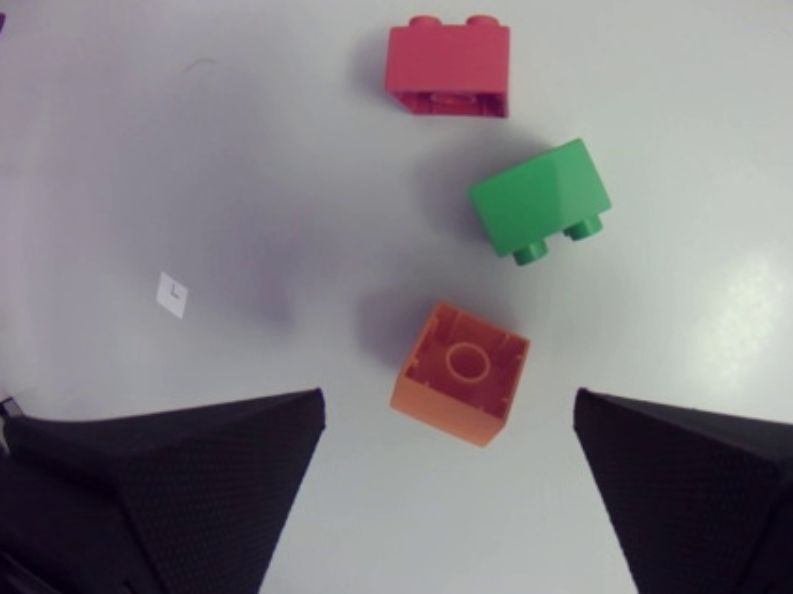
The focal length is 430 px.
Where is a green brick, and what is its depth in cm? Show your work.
Pixel: (540, 200)
Opposite edges: (524, 164), (555, 232)
Apparent span = √((555 − 524)² + (232 − 164)²) = 75 px
Actual span ≈ 1.8 cm
Depth = focal length × actual span / apparent span = 430 × 1.8 / 75 = 10.3 cm
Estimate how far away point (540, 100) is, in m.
0.124
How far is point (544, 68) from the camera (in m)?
0.122
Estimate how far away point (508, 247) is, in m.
0.104
